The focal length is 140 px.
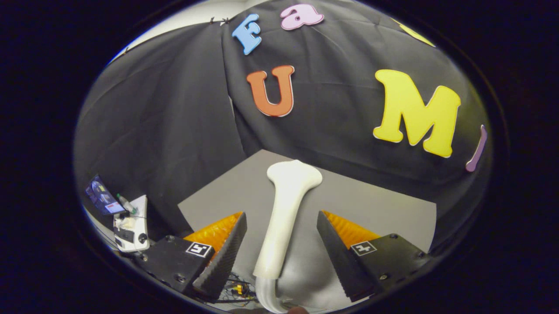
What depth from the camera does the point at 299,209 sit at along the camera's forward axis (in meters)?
0.216

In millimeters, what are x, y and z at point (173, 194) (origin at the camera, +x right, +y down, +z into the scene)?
(-668, 249, 630)

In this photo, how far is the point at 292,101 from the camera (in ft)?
1.767

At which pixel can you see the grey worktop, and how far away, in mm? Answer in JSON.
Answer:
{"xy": [384, 204], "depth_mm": 185}

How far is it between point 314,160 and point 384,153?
1.068 feet

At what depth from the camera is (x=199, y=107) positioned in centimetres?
58.4

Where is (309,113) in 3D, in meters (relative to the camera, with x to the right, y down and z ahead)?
(0.106, -0.210, 0.531)

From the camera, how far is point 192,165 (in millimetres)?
688

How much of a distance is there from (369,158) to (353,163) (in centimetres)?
8.1

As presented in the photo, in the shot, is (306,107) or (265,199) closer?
(265,199)

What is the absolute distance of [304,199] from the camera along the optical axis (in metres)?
0.233

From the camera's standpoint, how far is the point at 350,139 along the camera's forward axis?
504mm

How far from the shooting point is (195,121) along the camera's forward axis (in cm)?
60.4

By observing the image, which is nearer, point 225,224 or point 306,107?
point 225,224

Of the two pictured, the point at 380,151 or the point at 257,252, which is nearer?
the point at 257,252

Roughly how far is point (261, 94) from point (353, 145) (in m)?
0.488

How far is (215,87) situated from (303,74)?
1.529 ft

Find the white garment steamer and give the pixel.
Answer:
[286, 218]

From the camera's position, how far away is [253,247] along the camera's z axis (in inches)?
6.05
